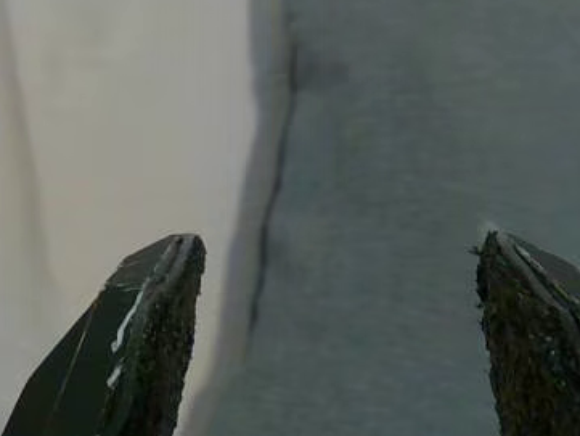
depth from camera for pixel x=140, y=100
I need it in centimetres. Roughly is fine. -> 46 cm
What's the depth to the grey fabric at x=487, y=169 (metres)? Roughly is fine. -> 0.31 m
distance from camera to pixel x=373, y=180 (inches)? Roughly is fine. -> 13 in
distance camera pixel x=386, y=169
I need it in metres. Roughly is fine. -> 0.32 m
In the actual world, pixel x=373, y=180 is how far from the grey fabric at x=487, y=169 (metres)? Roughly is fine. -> 0.05 m
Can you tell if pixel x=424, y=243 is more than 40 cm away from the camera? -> nope
